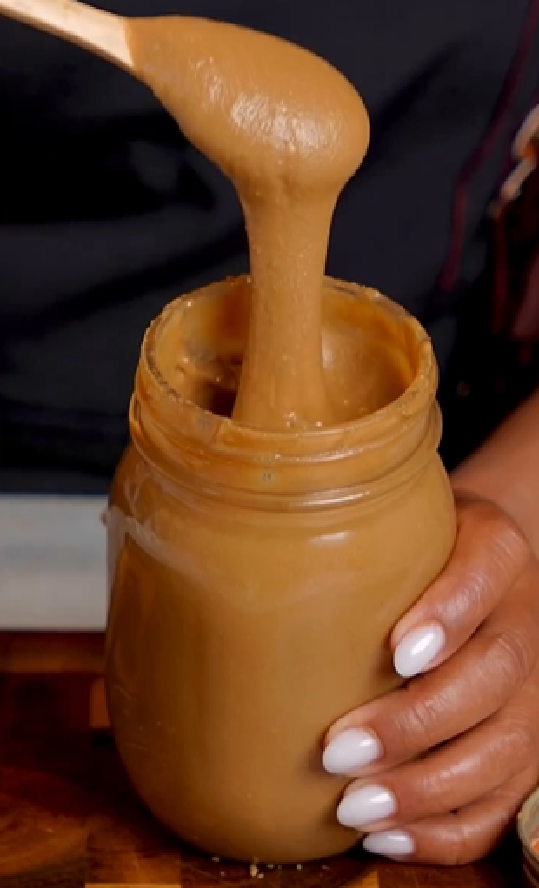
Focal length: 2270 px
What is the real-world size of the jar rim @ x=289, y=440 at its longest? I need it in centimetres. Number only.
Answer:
7.0
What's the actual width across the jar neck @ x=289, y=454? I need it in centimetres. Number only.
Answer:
7.2
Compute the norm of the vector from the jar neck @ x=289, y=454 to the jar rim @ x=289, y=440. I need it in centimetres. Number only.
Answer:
0.3
